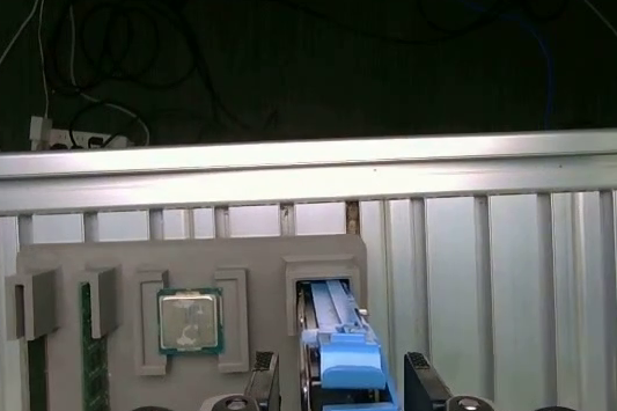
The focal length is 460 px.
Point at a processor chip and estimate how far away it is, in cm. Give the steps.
Location: (191, 329)
Edges: (189, 290), (191, 352)
Size in the image = √((191 − 189)² + (352 − 290)²) = 62 px
True size ≈ 3.6 cm
Depth = focal length × true size / size in the image = 460 × 3.6 / 62 = 26.7 cm
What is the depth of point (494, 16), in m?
1.133
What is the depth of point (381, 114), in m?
1.128
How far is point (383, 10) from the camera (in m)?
1.126
